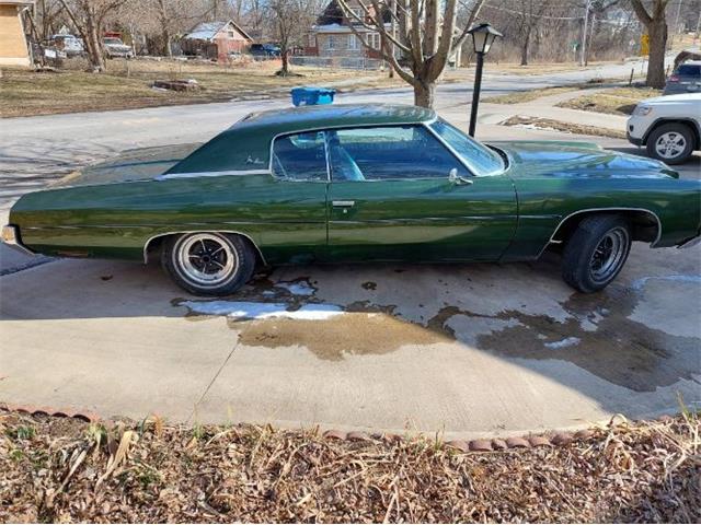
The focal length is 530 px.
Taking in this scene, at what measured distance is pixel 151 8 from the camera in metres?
40.2

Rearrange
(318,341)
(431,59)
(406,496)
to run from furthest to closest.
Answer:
(431,59) → (318,341) → (406,496)

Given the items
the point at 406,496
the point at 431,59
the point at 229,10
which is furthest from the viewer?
the point at 229,10

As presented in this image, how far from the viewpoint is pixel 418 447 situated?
2.41 m

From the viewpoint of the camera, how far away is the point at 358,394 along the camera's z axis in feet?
9.48

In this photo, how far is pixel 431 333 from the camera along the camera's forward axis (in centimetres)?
352

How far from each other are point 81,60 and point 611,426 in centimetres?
3737

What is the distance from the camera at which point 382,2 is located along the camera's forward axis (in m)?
6.72

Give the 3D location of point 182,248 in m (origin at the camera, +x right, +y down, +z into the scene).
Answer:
(-1.23, -0.10, 3.91)

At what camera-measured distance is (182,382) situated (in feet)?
9.86

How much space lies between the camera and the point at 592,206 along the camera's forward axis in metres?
3.77

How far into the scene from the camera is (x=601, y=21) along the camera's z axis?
222 ft

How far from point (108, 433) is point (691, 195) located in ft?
13.4

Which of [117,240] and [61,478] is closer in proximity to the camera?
[61,478]

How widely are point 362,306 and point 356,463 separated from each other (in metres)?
1.65

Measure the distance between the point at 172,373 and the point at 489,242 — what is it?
2302 mm

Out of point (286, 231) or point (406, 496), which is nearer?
point (406, 496)

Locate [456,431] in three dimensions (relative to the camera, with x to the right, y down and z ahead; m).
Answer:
(0.51, 0.82, 2.59)

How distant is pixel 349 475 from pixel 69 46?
49.0 meters

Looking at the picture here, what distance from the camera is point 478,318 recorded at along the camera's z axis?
3705 millimetres

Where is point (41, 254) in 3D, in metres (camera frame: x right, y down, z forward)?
(-2.26, -0.06, 3.89)

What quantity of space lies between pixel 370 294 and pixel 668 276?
99.5 inches
